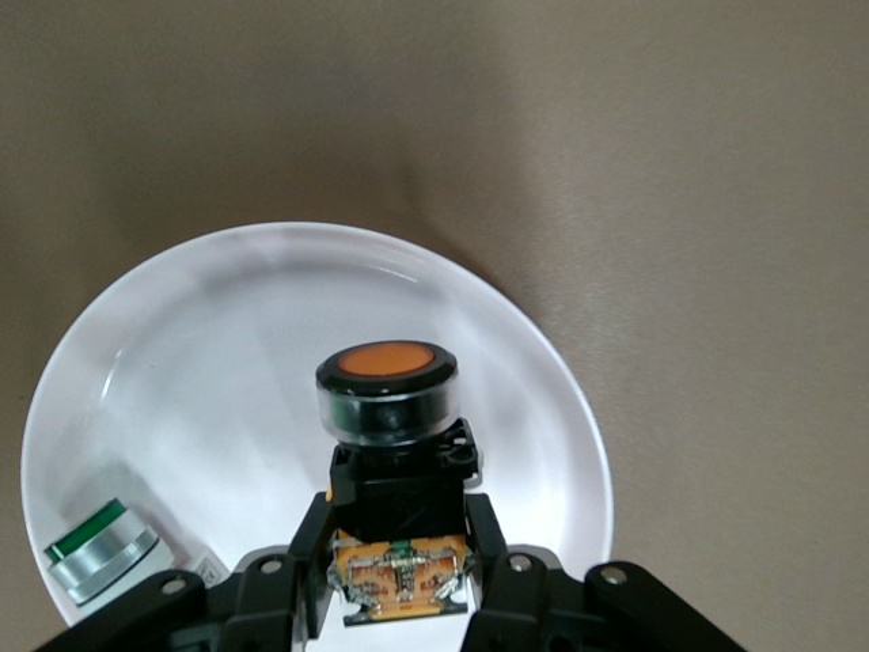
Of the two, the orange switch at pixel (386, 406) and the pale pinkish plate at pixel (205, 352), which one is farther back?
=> pale pinkish plate
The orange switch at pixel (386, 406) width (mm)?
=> 33
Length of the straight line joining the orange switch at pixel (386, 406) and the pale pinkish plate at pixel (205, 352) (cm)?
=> 8.0
